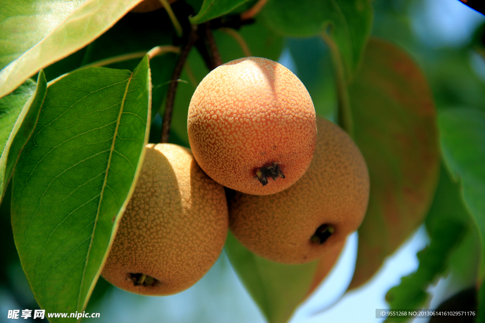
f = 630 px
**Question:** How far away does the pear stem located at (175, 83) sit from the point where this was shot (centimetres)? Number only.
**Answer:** 27.4

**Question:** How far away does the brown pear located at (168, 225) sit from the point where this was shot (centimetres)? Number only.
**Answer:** 23.0

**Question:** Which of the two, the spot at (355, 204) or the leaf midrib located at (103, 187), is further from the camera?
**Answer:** spot at (355, 204)

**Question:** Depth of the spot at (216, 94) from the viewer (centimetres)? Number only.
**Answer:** 22.3

